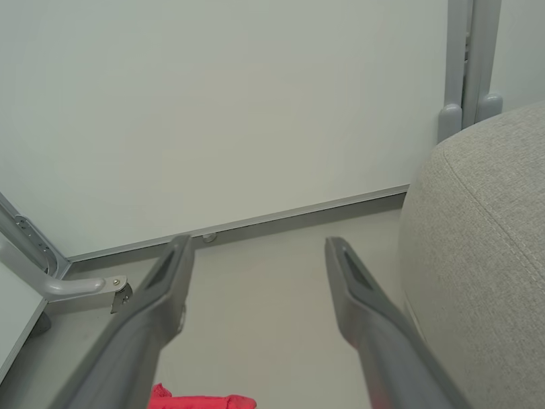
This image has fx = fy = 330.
point (133,398) vs point (91,89) closest ... point (133,398)
camera depth of point (272,403) (millimetres) ... 508
far object point (227,218) vs point (467,7) ... point (227,218)
point (109,116) depth estimate (millimetres) ... 604
lens-to-point (177,175) distance (millimetres) ... 687
